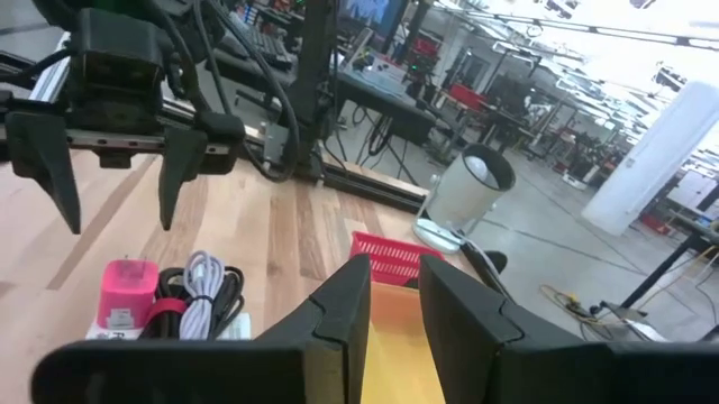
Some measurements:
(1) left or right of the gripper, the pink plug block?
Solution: Left
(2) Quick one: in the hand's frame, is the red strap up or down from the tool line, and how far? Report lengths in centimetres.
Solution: Down by 10.9 centimeters
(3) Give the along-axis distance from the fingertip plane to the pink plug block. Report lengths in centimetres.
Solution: About 13.2 centimeters
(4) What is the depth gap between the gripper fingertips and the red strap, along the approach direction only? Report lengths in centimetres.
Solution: About 13.2 centimeters
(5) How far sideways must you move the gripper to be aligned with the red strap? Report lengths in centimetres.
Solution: Left by 15.5 centimeters
